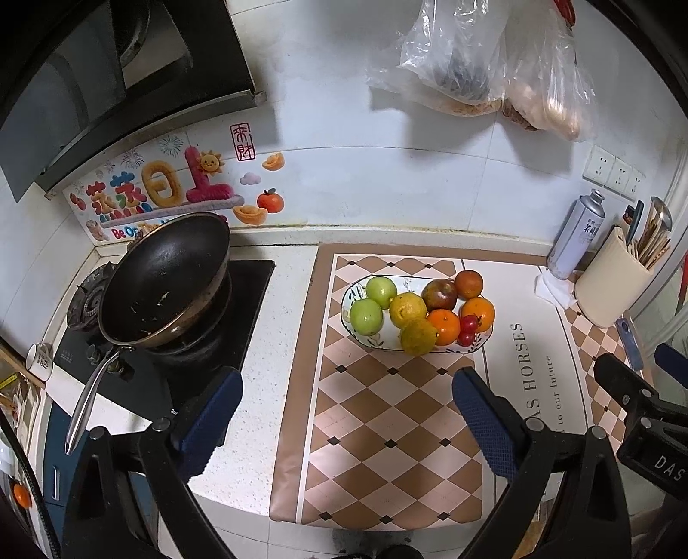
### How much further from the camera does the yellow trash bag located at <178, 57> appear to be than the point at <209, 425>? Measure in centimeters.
no yellow trash bag in view

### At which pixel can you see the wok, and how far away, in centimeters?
<166, 280>, 47.2 centimetres

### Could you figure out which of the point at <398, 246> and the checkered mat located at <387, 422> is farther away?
the point at <398, 246>

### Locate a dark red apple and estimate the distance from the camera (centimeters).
<439, 295>, 42.5 centimetres

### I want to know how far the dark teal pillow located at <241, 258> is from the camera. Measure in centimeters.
can't see any dark teal pillow

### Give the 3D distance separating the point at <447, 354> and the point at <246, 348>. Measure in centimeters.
approx. 35.2 centimetres

